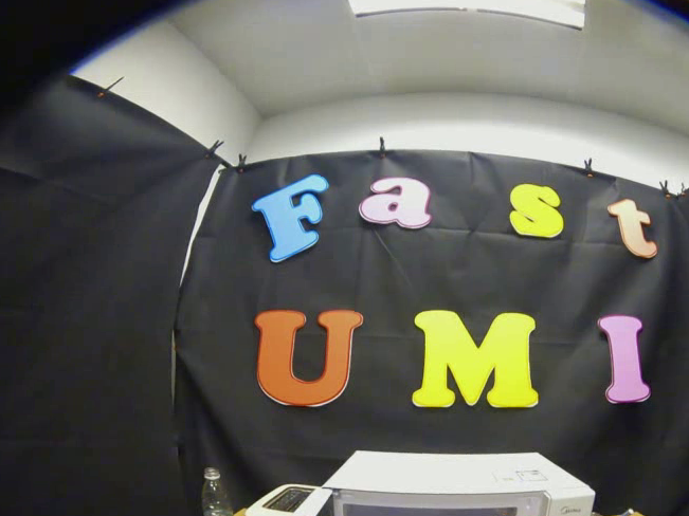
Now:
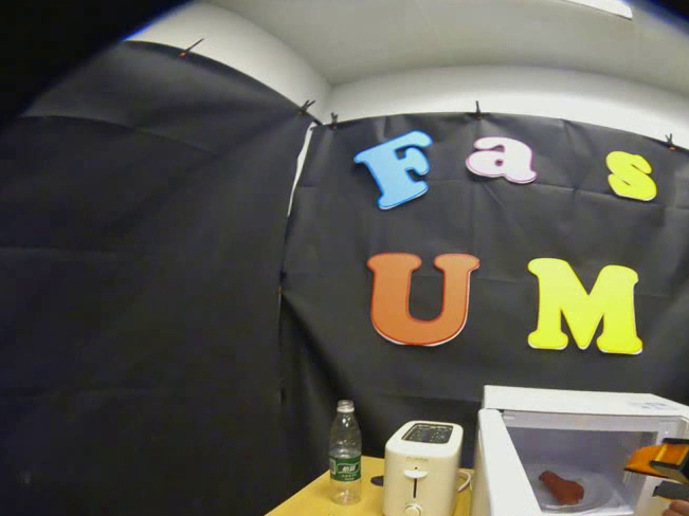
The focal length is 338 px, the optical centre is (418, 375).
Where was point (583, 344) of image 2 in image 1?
[472, 400]
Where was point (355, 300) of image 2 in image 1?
[243, 359]
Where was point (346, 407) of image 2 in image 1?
[213, 474]
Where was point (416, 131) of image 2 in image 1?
[315, 175]
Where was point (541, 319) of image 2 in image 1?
[426, 376]
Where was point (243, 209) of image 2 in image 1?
[142, 265]
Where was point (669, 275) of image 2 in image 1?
[573, 318]
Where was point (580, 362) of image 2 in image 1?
[470, 417]
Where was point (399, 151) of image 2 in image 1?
[295, 198]
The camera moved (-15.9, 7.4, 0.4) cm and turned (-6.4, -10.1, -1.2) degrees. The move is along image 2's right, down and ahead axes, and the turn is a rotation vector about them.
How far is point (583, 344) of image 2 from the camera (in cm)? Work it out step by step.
Same point in image 1: (472, 400)
Lens distortion: too large to triangulate
Depth ≈ 85.0 cm
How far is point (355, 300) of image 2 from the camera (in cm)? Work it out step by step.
Same point in image 1: (243, 359)
Lens distortion: too large to triangulate
Depth ≈ 90.9 cm
